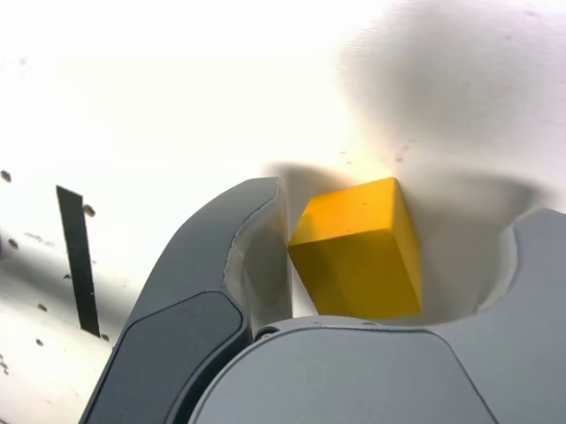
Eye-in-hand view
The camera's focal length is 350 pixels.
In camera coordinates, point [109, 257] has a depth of 23.4 cm.
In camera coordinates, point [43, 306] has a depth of 30.0 cm.
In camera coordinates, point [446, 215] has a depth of 14.6 cm.
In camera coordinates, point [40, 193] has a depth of 22.3 cm.
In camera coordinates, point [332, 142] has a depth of 14.5 cm.
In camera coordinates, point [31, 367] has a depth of 37.9 cm.
